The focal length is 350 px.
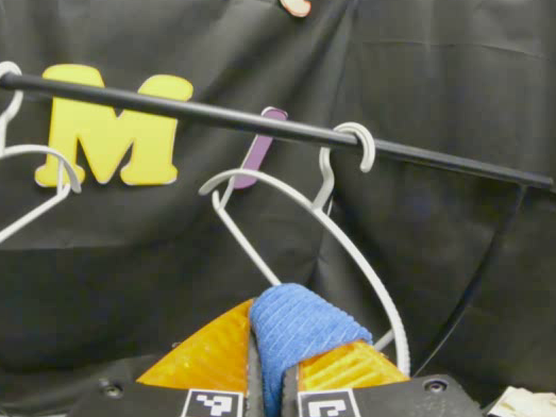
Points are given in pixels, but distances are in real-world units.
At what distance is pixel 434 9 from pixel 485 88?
0.313m

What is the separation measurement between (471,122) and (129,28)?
80.1cm

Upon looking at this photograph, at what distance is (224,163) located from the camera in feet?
2.759

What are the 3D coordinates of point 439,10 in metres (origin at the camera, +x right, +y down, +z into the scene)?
(0.447, -0.582, 0.690)

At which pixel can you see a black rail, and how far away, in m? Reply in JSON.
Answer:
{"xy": [192, 109], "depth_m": 0.230}

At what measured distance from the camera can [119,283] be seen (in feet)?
2.455

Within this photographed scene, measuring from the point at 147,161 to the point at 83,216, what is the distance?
197 millimetres

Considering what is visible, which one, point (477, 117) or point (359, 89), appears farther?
point (359, 89)

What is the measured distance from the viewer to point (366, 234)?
0.993 metres

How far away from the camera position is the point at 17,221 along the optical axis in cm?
52.0

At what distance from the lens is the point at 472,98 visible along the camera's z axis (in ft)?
2.190

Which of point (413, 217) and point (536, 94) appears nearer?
point (536, 94)

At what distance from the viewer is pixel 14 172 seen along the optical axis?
49.8 cm

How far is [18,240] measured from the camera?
54.1cm

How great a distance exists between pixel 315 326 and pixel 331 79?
1.005 metres

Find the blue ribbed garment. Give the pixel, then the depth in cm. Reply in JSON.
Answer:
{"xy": [293, 320], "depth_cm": 11.2}

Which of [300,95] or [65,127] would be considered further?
[300,95]

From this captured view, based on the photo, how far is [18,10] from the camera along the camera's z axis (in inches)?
14.93

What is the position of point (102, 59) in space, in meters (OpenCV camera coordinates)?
(-0.354, -0.322, 0.549)
